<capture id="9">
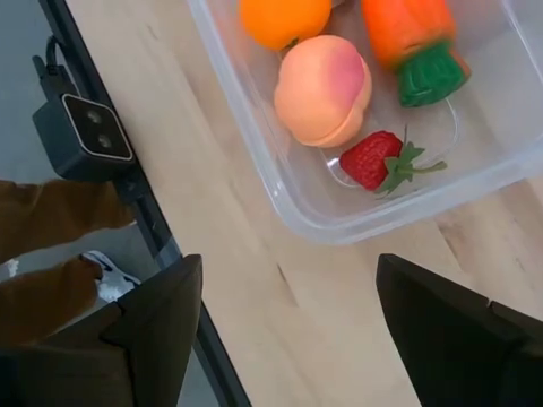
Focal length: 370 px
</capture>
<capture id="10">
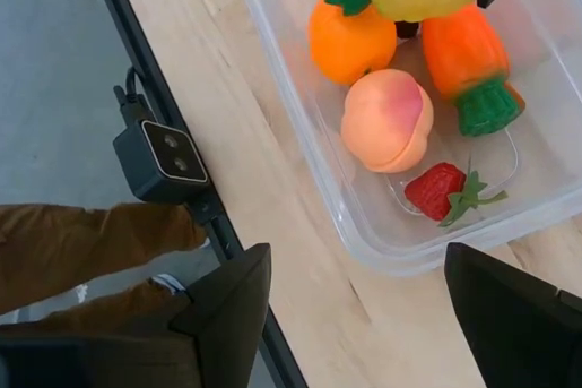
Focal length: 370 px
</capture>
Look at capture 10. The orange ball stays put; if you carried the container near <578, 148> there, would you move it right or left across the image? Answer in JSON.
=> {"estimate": "left"}
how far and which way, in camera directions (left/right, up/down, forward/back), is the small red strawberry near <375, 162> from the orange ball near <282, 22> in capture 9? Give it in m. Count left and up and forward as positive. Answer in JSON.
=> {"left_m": -0.048, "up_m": -0.072, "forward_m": 0.002}
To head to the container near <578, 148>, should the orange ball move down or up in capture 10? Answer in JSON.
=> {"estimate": "down"}
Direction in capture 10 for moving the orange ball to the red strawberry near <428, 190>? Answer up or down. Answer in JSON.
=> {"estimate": "down"}
